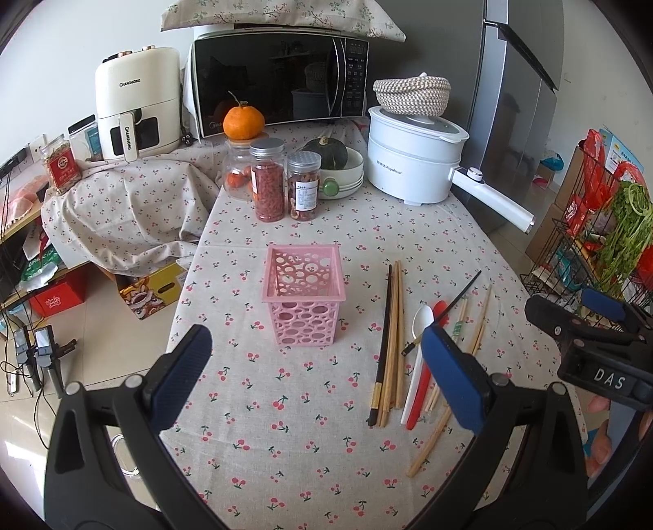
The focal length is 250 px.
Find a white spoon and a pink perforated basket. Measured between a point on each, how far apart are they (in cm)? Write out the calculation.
White spoon: pixel (423, 319), depth ≈ 31.7 cm
Pink perforated basket: pixel (302, 280), depth ≈ 30.6 cm
Offset across the image ≈ 17.4 cm
Depth offset = 31.7 − 30.6 = 1.1 cm
Straight-line distance = √(offset across the image² + depth offset²) = √(17.4² + 1.1²) = 17.4 cm
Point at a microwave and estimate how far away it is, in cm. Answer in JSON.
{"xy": [298, 74], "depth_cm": 49.0}
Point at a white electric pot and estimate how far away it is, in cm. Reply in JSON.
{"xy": [413, 153], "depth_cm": 44.0}
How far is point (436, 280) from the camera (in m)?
0.38
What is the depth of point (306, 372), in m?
0.27
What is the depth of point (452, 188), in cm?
65.3
